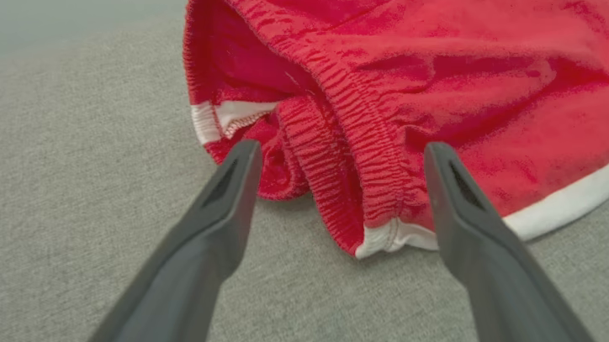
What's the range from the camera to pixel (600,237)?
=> It's about 18.0 centimetres away.
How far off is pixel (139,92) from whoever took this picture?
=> The camera is 27.8 centimetres from pixel (139,92).
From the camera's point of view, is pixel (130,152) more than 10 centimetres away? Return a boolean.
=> True
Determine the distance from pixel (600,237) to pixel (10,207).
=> Looks like 28.6 centimetres.
